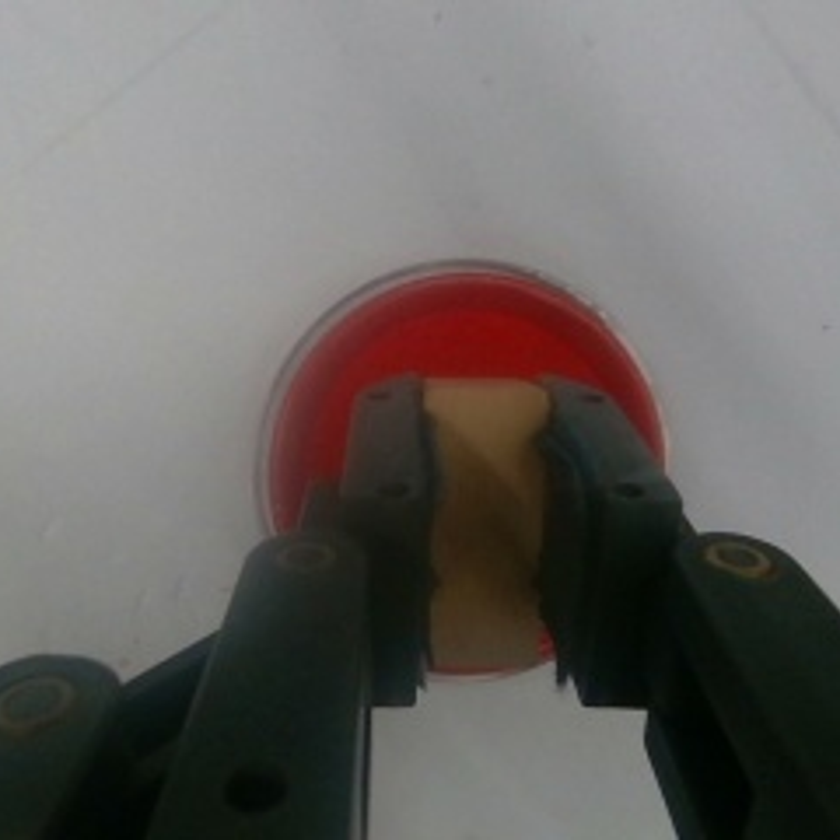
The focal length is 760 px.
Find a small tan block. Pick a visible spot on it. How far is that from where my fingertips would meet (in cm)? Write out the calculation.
Where the fingertips would meet: pixel (475, 464), depth ≈ 11.2 cm
Small tan block: pixel (488, 509), depth ≈ 10.0 cm
Ahead = object depth - fingertip depth = 10.0 - 11.2 = -1.2 cm
Right of the fingertips ≈ 0.1 cm
Down from the fingertips ≈ 0.5 cm
Straight-line distance = √(ahead² + right² + down²) = √((-1.2)² + 0.1² + 0.5²) = 1.3 cm
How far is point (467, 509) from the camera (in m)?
0.100
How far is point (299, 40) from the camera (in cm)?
14.8
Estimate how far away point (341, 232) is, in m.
0.152
